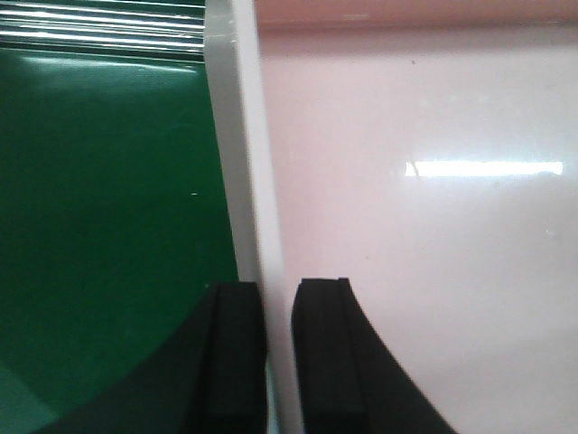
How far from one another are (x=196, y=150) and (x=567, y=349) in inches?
14.51

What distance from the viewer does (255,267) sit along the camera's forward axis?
12.1cm

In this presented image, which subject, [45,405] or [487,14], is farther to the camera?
[45,405]

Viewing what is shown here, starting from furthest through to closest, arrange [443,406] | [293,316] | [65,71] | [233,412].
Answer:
1. [65,71]
2. [443,406]
3. [293,316]
4. [233,412]

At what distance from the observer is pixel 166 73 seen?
532 mm

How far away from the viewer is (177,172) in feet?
1.514

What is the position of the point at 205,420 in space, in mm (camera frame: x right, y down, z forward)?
(-11, 34, 69)

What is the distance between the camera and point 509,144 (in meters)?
0.226

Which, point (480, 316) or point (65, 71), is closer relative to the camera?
point (480, 316)

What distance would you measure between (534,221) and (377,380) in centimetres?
19.1

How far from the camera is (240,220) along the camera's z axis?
16.8 centimetres

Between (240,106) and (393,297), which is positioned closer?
(240,106)

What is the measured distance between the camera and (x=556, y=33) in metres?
0.235

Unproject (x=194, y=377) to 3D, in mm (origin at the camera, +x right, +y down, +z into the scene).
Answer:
(-13, 29, 72)

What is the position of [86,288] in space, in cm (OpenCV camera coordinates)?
(-16.6, 8.0, 38.7)

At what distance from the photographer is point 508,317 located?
0.224 m

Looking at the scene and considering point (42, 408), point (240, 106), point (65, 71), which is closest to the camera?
point (240, 106)

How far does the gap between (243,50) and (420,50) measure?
0.140 metres

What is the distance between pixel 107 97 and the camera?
1.638 feet

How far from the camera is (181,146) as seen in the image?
47.9 centimetres

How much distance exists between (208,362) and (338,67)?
0.566ft

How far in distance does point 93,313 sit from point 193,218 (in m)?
0.119

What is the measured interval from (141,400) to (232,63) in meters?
0.090
